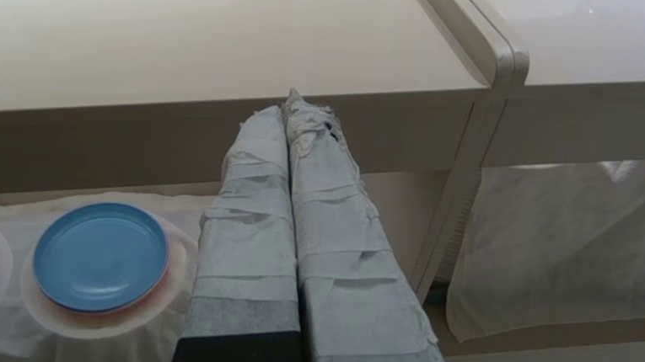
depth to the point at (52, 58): 44.1 cm
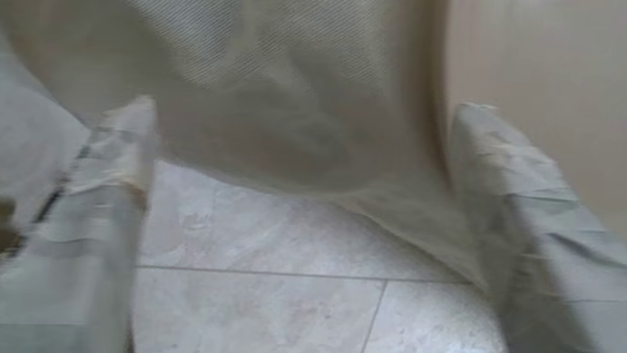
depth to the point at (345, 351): 90.3 cm
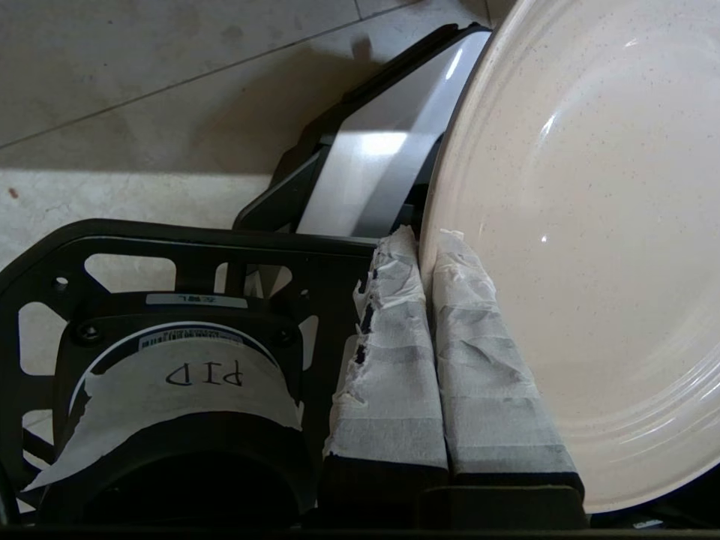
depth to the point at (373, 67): 66.4 cm
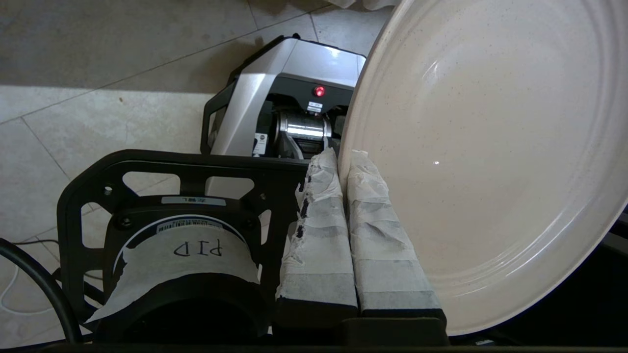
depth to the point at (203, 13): 95.0 cm
